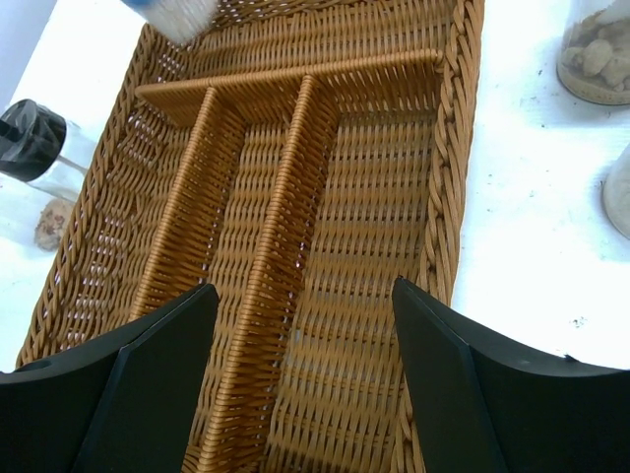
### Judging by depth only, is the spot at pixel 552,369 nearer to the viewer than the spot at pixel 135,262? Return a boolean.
true

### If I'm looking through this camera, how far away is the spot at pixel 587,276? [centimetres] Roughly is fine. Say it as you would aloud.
twenty-one centimetres

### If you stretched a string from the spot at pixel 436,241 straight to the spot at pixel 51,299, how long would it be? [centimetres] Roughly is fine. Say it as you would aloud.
twenty-nine centimetres

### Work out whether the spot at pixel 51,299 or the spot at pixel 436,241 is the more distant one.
the spot at pixel 51,299

